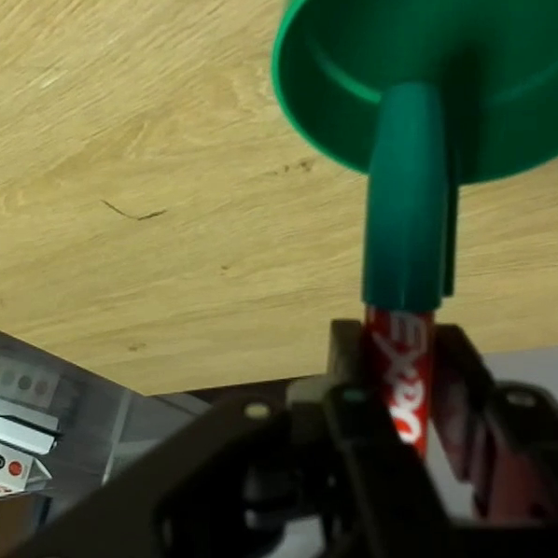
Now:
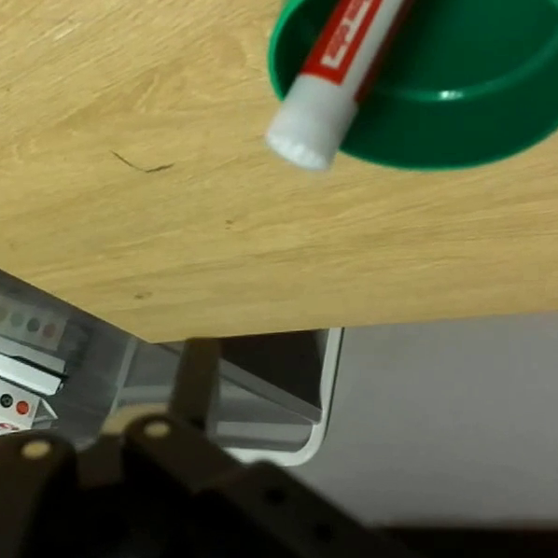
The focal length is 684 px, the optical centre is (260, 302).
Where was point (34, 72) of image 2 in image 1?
[21, 122]
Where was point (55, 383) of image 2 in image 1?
[48, 441]
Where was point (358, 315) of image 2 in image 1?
hidden
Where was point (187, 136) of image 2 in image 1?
[178, 181]
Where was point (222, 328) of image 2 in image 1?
[219, 378]
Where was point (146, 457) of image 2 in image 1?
on the gripper
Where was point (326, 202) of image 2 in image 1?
[323, 242]
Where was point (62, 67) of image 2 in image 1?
[50, 116]
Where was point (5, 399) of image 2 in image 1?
out of view
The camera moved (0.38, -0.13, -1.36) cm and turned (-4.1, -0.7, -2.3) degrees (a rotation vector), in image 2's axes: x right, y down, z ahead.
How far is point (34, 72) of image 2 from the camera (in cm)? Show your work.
Match in image 1: (21, 122)
Lens distortion: small
Without the rotation = (21, 122) rotated by (4.1, 0.7, 2.3) degrees = (34, 60)
Shift in y = 60 - 72 = -12 px
Pixels from centre = 60 - 302 = -242 px
Depth = (focal length · move down - pixels from centre · move ahead) / shift = (684 · (-0.13) - (-242) · (-1.36)) / (-12) = (-88.92 - 329.12) / (-12) = -418.04 / (-12) = 34.8 cm
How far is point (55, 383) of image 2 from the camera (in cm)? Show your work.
Match in image 1: (48, 441)
Lens distortion: small
Without the rotation = (48, 441) rotated by (4.1, 0.7, 2.3) degrees = (55, 382)
Shift in y = 382 - 383 = -1 px, too small to triangulate
Estimated depth ≈ 106.0 cm
